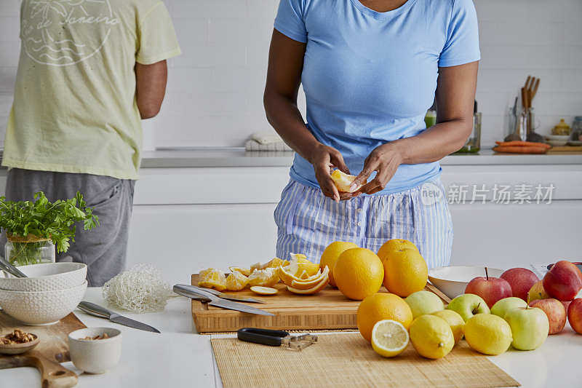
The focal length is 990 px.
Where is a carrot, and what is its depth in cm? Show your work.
Location: (522, 144)
Edges: (495, 143), (551, 145)
Size in pixels = √((551 - 495)² + (145 - 143)²) = 56 px
Physical size ≈ 19.9 cm
Distance from the camera = focal length × physical size / size in pixels = 990 × 19.9 / 56 = 351.8 cm
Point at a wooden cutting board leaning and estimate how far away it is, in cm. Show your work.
Location: (285, 311)
Edges: (193, 317), (449, 300)
Size in pixels = √((449 - 193)² + (317 - 300)²) = 257 px
Physical size ≈ 41.3 cm
Distance from the camera = focal length × physical size / size in pixels = 990 × 41.3 / 257 = 159.1 cm
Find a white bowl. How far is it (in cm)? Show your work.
Location: (457, 277)
Edges: (431, 282), (503, 270)
Size in pixels = √((503 - 431)² + (282 - 270)²) = 73 px
Physical size ≈ 13.5 cm
Distance from the camera = focal length × physical size / size in pixels = 990 × 13.5 / 73 = 183.1 cm
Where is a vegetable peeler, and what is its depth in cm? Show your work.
Location: (276, 338)
Edges: (236, 333), (316, 341)
Size in pixels = √((316 - 236)² + (341 - 333)²) = 80 px
Physical size ≈ 12.2 cm
Distance from the camera = focal length × physical size / size in pixels = 990 × 12.2 / 80 = 151.0 cm
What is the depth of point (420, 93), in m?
2.028
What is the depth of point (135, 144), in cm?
272.5
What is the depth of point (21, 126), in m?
2.655
